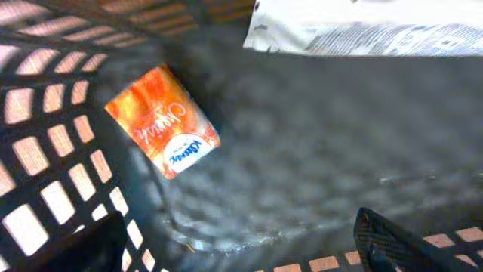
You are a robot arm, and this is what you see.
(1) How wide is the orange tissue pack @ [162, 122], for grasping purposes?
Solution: The orange tissue pack @ [162, 122]: about 7.2cm.
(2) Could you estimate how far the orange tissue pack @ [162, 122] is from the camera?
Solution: That's 17.6cm.
